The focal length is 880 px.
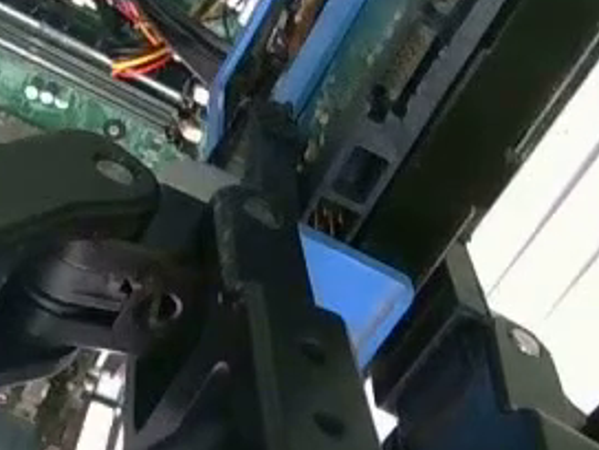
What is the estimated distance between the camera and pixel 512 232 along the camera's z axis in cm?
50.5

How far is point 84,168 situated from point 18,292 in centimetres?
1.7

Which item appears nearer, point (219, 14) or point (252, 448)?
point (252, 448)

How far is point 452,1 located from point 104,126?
1.169 feet

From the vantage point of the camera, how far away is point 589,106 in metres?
0.470

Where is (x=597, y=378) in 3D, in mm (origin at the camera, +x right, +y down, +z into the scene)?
(189, 97, 554)

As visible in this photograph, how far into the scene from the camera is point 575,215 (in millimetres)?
501

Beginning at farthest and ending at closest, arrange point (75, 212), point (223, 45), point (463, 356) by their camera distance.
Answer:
point (223, 45) → point (463, 356) → point (75, 212)

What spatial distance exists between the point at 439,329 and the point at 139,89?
0.328m

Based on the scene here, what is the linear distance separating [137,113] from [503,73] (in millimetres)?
346

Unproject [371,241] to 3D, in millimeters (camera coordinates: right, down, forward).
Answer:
(10, 2, 128)

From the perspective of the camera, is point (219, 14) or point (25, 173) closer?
point (25, 173)

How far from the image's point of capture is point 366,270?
12.3 centimetres

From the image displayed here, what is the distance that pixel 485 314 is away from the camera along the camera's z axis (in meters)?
0.128

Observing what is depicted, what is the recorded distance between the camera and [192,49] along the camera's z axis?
1.185 ft

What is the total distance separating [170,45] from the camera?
0.357 meters

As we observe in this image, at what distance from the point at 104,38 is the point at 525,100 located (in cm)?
33.7

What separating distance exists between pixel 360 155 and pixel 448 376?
0.035 metres

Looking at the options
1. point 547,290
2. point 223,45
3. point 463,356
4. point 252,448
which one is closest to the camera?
point 252,448

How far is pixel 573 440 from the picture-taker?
0.318 feet

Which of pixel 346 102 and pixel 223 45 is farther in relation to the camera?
pixel 223 45

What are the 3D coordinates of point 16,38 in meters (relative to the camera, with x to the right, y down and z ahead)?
(-0.136, -0.089, 0.419)

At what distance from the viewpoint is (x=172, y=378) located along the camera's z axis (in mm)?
109
